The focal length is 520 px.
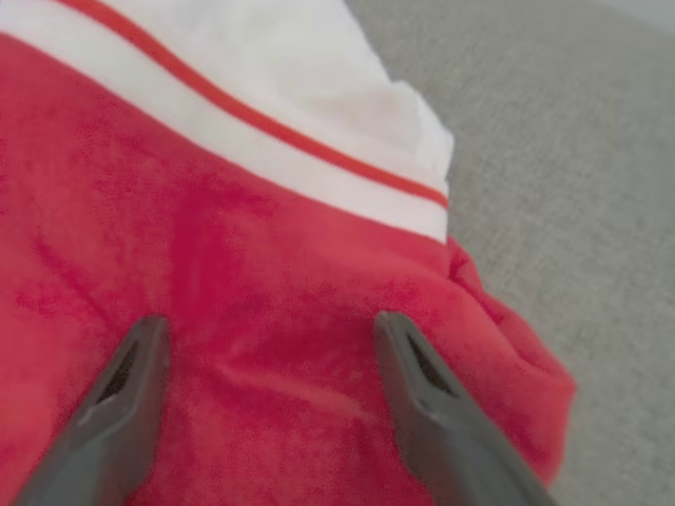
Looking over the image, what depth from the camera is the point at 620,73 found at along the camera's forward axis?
0.839ft

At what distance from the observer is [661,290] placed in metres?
0.184

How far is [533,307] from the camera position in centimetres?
17.6

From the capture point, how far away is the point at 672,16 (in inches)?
14.31

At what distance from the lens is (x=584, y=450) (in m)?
0.152

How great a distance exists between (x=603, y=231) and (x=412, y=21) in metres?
0.143

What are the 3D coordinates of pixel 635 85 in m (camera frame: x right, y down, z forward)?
(0.135, -0.076, 0.250)

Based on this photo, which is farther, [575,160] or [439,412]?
[575,160]

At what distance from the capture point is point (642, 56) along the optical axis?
0.267m

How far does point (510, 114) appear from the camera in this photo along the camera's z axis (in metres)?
0.230

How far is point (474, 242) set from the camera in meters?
0.189

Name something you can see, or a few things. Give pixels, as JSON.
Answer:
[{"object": "garment", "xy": [235, 236]}]

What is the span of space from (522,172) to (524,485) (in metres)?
0.161

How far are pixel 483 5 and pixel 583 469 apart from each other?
23.3 cm

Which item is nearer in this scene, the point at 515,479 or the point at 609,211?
the point at 515,479

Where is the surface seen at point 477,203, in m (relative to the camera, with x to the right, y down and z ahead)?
(0.051, -0.018, 0.199)

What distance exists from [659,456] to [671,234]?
0.276 feet

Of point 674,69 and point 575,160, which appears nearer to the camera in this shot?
point 575,160
